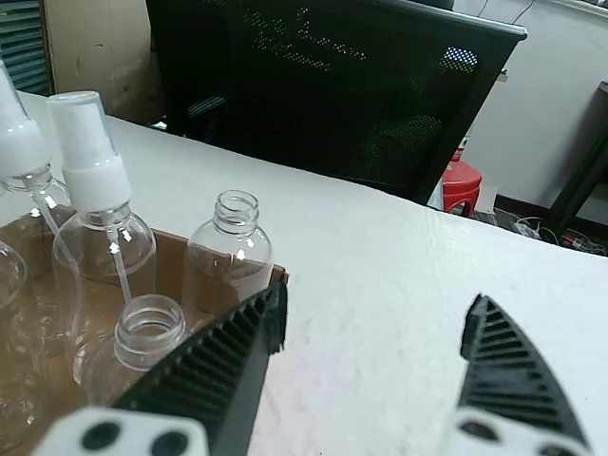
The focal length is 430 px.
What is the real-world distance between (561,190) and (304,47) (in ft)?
6.435

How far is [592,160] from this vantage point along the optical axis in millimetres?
1865

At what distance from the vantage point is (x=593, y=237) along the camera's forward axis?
6.827 feet

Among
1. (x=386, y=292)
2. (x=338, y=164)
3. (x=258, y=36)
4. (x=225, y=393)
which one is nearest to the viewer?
(x=225, y=393)

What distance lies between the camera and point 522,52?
5.867 ft

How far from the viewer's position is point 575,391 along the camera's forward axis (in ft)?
0.965

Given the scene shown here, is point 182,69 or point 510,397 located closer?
point 510,397

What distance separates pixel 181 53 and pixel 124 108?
870 millimetres

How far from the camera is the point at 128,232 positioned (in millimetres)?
177

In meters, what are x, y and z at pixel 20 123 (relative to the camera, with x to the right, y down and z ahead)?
(-0.117, -0.042, 0.171)

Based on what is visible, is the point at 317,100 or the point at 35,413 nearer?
the point at 35,413

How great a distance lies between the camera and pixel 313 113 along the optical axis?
0.575 m

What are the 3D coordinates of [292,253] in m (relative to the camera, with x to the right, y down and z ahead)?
(-0.017, 0.020, 0.350)

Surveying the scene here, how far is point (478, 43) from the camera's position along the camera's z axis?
0.451m

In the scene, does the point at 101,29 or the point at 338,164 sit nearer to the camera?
the point at 338,164

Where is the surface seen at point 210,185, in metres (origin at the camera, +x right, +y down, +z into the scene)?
(-0.098, -0.040, 0.406)

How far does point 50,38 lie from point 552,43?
178.6cm

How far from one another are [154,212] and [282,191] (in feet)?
0.411

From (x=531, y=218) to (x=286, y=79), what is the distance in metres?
1.946

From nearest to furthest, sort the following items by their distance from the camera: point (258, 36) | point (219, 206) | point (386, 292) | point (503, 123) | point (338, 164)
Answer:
point (219, 206), point (386, 292), point (258, 36), point (338, 164), point (503, 123)

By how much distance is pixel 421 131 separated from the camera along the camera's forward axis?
57.0 cm

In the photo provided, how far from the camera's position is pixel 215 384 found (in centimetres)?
8.9

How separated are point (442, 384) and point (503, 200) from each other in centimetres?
208.4
